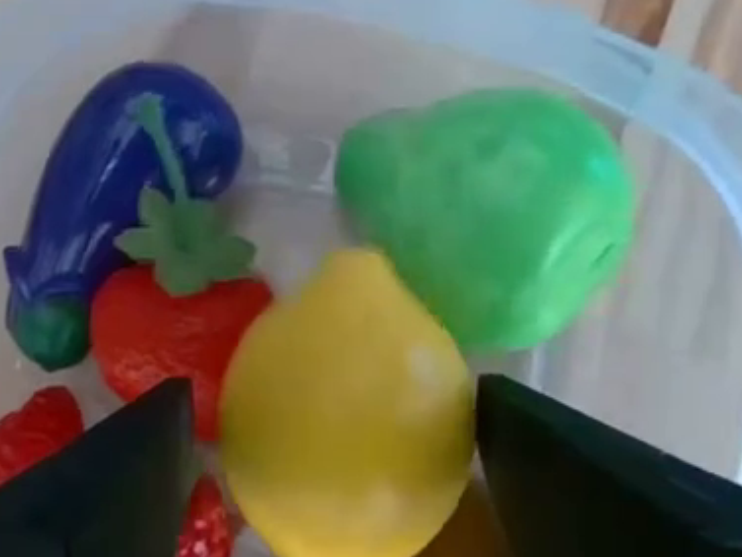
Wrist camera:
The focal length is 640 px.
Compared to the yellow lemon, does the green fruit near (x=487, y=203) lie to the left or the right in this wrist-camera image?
right
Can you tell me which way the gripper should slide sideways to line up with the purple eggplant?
left
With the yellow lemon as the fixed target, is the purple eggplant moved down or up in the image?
down
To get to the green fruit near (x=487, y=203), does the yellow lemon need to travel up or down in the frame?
up
